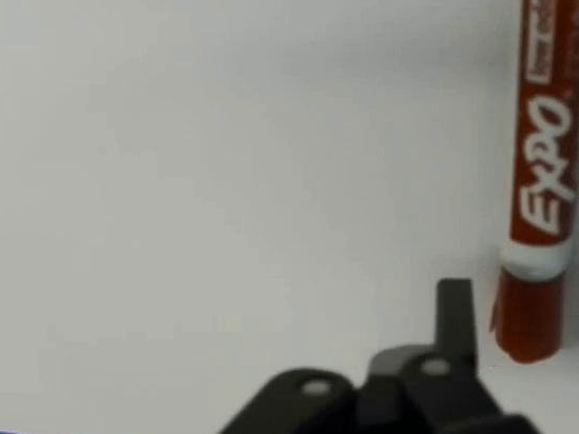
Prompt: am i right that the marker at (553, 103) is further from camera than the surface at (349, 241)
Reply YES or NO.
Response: NO

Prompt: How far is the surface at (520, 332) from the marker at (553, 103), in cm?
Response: Just about 6.5cm.

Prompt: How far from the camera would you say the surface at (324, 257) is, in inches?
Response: The camera is 8.6in from the surface at (324, 257).

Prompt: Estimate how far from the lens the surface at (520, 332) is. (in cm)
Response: The surface at (520, 332) sits about 19.3cm away.

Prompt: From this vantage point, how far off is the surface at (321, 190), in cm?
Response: Around 20.6cm.

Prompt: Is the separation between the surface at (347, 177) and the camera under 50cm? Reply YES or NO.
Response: YES

